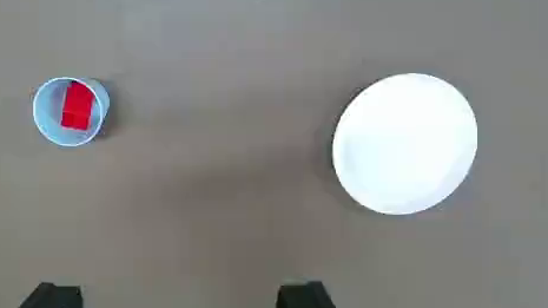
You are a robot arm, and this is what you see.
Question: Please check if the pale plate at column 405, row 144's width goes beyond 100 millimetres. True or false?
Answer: True.

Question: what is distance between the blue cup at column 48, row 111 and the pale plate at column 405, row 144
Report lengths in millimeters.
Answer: 443 millimetres.

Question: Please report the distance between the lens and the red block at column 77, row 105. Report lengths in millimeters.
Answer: 534 millimetres.

